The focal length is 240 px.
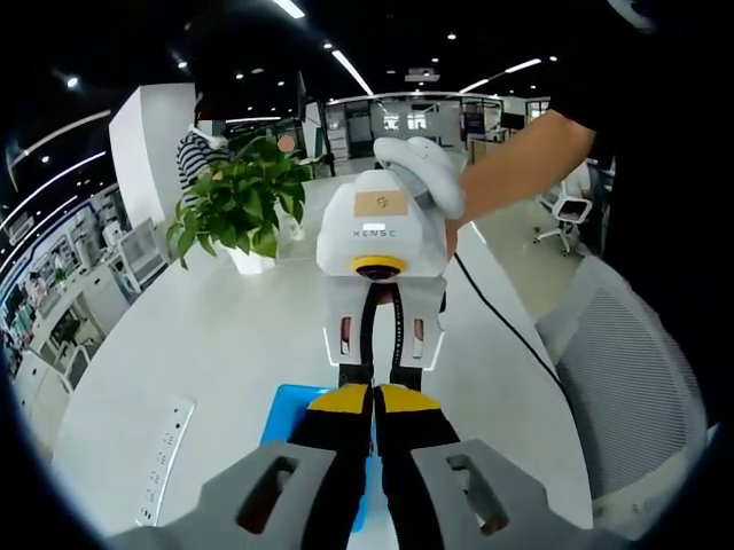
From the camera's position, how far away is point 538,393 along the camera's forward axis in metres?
0.248

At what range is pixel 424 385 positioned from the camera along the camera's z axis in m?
0.301

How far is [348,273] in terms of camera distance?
0.136 meters

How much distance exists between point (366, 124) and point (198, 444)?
20.543 ft

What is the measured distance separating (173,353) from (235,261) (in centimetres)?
30.9

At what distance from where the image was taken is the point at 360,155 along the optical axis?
5.530 meters

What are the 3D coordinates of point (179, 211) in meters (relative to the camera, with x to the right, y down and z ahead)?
(-0.476, -0.158, 0.443)

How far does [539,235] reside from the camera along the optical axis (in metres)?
1.959

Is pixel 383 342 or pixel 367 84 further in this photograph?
pixel 367 84

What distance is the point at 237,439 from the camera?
240mm

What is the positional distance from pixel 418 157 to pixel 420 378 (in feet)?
0.447

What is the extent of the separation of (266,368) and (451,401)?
285 mm

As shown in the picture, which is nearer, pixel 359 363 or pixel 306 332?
pixel 359 363

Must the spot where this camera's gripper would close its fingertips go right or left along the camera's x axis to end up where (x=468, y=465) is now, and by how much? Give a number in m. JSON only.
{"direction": "right", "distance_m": 0.022}

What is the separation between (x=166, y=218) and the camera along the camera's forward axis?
195.7 centimetres

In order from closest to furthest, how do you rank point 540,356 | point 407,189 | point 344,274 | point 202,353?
point 407,189 → point 344,274 → point 540,356 → point 202,353

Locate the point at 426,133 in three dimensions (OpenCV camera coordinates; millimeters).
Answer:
(1311, -3452, 5066)

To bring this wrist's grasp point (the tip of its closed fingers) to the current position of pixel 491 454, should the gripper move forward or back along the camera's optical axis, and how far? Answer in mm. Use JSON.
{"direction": "back", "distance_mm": 69}

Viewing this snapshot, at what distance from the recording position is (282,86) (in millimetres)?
3568

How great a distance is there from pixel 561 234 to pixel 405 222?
2.552m

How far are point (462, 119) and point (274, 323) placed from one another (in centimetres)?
628.4

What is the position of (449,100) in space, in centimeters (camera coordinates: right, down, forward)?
(186.3, -424.9, 453.0)

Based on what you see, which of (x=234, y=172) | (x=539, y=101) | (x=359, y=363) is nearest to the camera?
(x=359, y=363)

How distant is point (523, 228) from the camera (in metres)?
2.282

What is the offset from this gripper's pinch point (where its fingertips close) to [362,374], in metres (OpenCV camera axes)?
(-0.010, 0.010, 0.042)

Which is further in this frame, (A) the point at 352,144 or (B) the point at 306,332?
(A) the point at 352,144

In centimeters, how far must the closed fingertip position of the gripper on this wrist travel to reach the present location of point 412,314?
6.0
